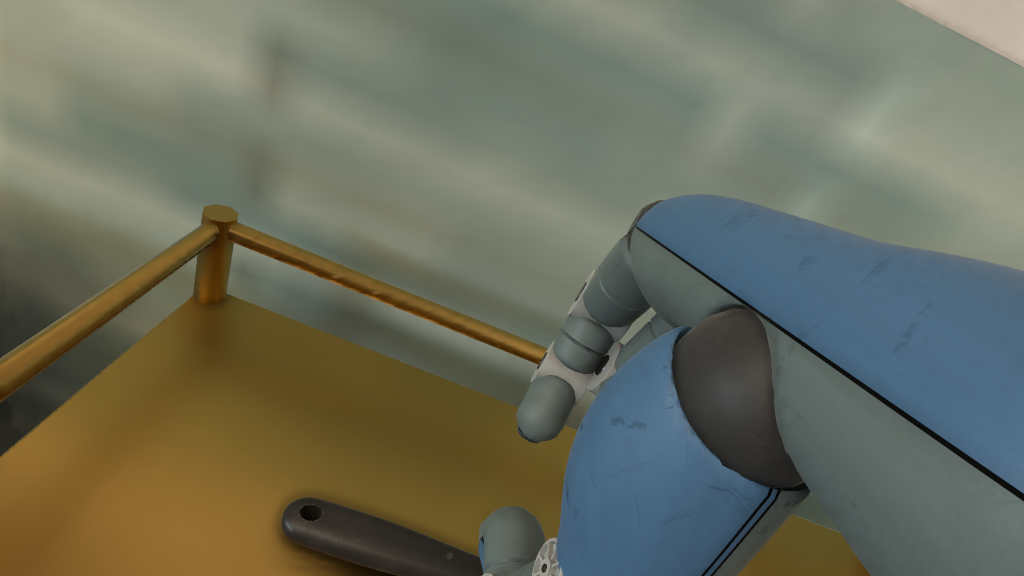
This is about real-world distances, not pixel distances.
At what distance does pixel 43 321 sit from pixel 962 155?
767 mm

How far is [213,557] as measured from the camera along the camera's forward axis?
0.850 feet

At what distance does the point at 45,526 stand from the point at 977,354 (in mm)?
334

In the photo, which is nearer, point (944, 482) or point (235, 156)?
point (944, 482)

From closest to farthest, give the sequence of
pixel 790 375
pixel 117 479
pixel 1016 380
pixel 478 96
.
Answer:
pixel 1016 380 → pixel 790 375 → pixel 117 479 → pixel 478 96

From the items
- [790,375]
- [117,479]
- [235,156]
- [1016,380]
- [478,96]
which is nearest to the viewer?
[1016,380]

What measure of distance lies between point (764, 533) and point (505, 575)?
0.107 metres

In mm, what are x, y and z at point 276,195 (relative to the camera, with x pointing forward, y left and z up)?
(423, 183, 72)

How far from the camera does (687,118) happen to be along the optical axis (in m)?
0.361

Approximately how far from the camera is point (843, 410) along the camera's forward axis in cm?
8.3

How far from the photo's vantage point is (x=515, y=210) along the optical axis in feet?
1.336

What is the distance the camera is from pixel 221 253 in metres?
0.364

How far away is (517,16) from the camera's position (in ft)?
1.120

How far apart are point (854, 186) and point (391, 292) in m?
0.324

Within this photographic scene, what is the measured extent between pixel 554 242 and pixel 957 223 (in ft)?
0.916

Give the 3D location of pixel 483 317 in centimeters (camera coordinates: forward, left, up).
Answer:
(45.9, 2.4, -2.5)

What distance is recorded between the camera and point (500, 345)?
14.93 inches

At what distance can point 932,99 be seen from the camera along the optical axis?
33.9 cm

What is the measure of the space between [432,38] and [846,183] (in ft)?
0.968

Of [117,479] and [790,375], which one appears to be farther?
[117,479]

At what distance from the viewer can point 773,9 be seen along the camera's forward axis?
32.4cm

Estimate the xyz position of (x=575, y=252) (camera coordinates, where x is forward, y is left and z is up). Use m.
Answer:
(0.419, -0.049, 0.027)

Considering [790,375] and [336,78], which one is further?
[336,78]
